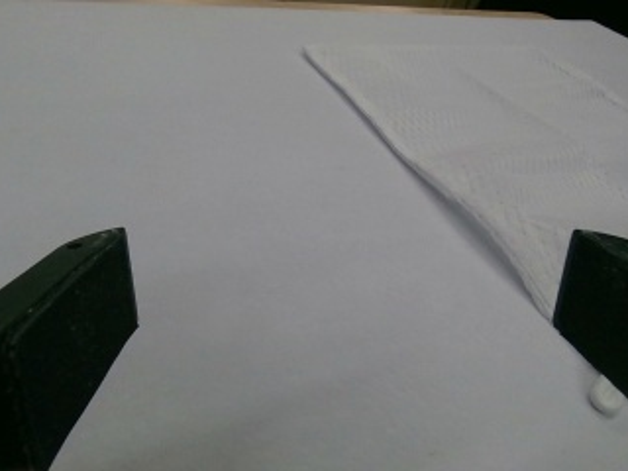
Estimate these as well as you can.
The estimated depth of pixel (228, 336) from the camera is 167 mm.
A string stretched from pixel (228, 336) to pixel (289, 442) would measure 46 mm.
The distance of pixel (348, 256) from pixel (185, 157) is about 110 mm.
